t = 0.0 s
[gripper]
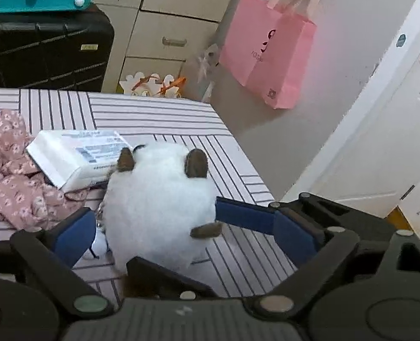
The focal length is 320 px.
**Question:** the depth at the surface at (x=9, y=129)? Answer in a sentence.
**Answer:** The distance between the camera and the surface at (x=9, y=129) comes out to 179 millimeters.

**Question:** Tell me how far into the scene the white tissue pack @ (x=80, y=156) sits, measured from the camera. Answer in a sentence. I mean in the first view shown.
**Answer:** The white tissue pack @ (x=80, y=156) appears at a camera distance of 190 millimeters.

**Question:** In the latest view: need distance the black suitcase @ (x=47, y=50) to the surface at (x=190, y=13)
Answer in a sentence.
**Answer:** distance from the black suitcase @ (x=47, y=50) to the surface at (x=190, y=13) is roughly 583 millimeters

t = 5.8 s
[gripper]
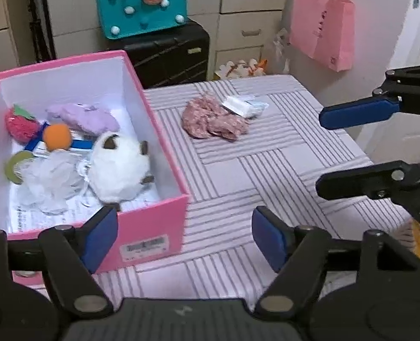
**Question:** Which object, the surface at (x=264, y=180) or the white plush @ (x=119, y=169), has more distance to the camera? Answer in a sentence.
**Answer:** Of the pair the surface at (x=264, y=180) and the white plush @ (x=119, y=169), the one farther out is the surface at (x=264, y=180).

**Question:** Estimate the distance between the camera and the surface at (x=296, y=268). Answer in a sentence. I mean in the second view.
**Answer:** The surface at (x=296, y=268) lies at roughly 80 millimeters from the camera.

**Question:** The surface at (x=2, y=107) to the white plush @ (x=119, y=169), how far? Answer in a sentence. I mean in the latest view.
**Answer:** In the real scene, the surface at (x=2, y=107) and the white plush @ (x=119, y=169) are separated by 226 millimeters, point to point.

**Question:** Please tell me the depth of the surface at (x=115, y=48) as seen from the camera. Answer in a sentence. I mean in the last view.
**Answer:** The surface at (x=115, y=48) lies at roughly 972 millimeters from the camera.

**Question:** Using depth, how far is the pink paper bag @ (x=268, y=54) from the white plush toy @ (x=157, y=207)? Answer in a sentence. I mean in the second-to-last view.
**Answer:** distance from the pink paper bag @ (x=268, y=54) to the white plush toy @ (x=157, y=207) is roughly 812 millimeters

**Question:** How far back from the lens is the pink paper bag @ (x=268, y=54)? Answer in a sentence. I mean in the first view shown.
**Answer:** The camera sees the pink paper bag @ (x=268, y=54) at a depth of 871 millimeters.

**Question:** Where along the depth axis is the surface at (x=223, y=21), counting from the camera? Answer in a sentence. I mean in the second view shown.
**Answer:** The surface at (x=223, y=21) is at a depth of 1278 millimeters.

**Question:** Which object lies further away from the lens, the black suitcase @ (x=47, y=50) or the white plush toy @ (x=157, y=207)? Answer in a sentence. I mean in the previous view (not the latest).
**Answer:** Of the two, the black suitcase @ (x=47, y=50) and the white plush toy @ (x=157, y=207), the farther is the black suitcase.

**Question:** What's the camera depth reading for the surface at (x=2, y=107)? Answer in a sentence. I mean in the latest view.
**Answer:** The surface at (x=2, y=107) lies at roughly 390 millimeters from the camera.

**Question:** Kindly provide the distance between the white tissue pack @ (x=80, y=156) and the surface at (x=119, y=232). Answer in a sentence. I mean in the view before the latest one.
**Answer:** Going straight from the white tissue pack @ (x=80, y=156) to the surface at (x=119, y=232) covers 56 millimeters.

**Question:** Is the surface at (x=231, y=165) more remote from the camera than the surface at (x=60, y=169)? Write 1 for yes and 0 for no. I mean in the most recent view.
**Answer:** 1

